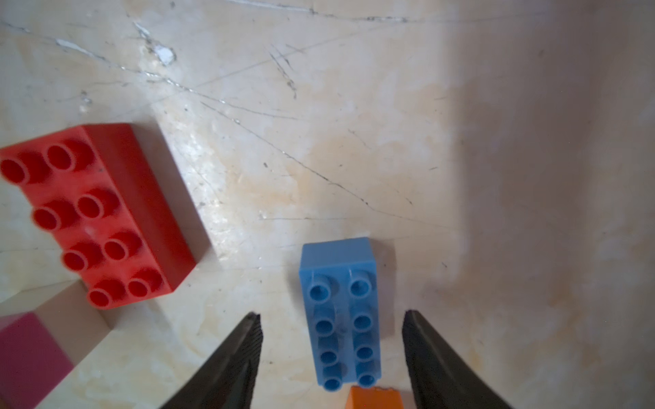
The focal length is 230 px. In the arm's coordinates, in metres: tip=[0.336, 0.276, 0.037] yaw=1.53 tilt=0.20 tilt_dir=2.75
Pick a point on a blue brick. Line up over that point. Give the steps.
Blue brick: at (338, 311)
Where the gripper would land: (330, 326)
Error right in the image ≈ 0.004 m
Error up in the image ≈ 0.004 m
Image right, in the arm's axes = (cos(yaw), sin(yaw)) = (cos(1.53), sin(1.53)) = (0.041, 0.999)
Image up, in the arm's axes = (-sin(yaw), cos(yaw)) = (-0.999, 0.041)
Move = error right * image right + error up * image up = 0.004 * (0.041, 0.999) + 0.004 * (-0.999, 0.041) = (-0.004, 0.004) m
Goal = tip + move = (0.336, 0.276) + (-0.004, 0.004) = (0.332, 0.280) m
Length of the move = sqrt((-0.004)^2 + 0.004^2) = 0.006 m
Already lined up (within 0.02 m)? 0.006 < 0.02, so yes
